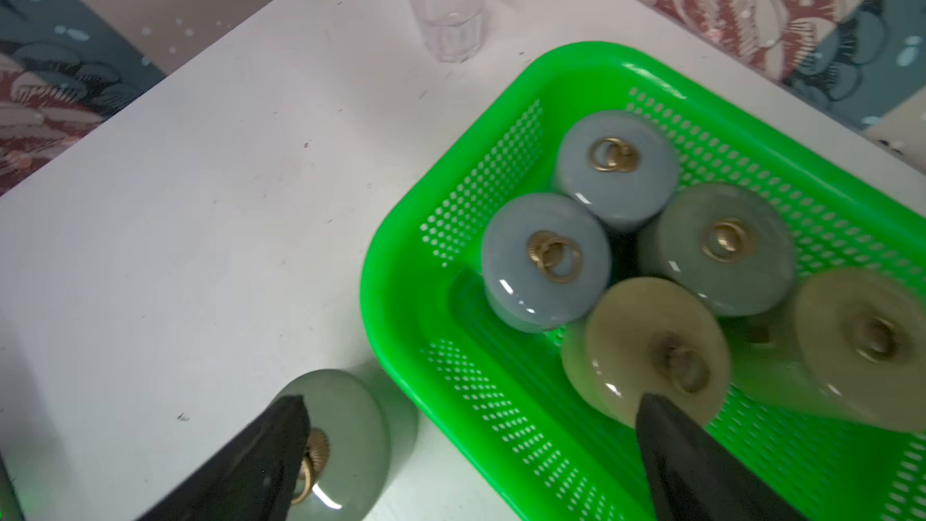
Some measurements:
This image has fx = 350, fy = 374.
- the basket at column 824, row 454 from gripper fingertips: 13in.
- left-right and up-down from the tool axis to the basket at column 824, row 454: 10in to the right, then 7in down.
